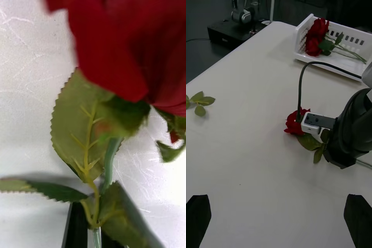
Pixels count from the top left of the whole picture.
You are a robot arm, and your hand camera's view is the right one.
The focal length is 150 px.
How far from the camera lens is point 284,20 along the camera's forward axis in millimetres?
2920

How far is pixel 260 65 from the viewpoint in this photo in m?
0.613

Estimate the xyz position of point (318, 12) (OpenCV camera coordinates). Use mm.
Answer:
(927, -2590, 3470)

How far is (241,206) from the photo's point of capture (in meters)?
0.298

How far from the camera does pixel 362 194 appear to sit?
34.2cm

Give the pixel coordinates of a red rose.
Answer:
(295,121)

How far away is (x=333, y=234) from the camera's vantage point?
0.290 m

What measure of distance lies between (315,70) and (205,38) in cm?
219.4

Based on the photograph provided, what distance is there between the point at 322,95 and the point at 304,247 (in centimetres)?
43.9

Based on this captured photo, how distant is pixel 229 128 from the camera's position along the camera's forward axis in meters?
0.407

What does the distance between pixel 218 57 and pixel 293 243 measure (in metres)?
2.142

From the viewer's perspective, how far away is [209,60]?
1.884 m

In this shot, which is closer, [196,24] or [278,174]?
[278,174]

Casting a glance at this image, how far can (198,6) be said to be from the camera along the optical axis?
2.852 meters

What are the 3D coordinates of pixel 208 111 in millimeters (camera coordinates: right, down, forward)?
(-197, -35, 432)

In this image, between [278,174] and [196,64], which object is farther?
[196,64]

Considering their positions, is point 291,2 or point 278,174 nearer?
point 278,174

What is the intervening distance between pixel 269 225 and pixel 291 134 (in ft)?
0.720
